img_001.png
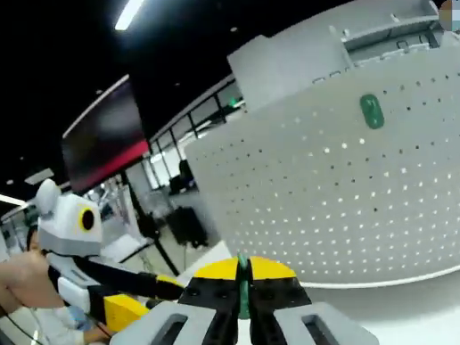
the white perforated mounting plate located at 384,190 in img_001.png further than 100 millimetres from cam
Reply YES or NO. YES.
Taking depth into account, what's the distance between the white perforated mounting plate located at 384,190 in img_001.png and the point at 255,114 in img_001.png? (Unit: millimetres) 222
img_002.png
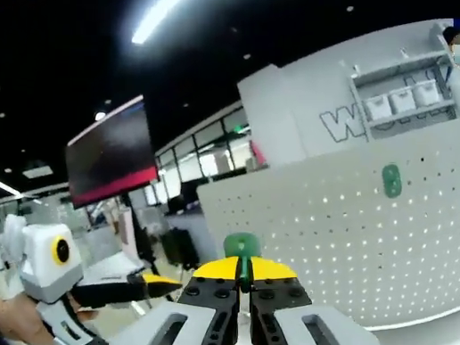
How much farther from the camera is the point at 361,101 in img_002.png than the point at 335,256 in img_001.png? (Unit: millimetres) 1281
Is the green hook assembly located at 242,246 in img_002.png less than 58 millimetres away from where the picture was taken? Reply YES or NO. NO.
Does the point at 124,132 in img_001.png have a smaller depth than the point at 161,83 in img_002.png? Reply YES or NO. YES.
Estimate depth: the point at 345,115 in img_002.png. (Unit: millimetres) 2218
